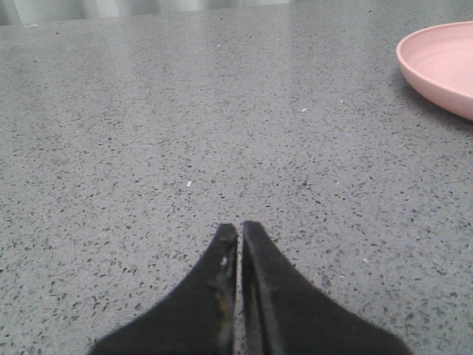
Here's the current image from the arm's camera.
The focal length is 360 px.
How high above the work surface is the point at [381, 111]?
0.0 cm
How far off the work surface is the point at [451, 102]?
2.1 cm
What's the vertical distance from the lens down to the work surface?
13.5 cm
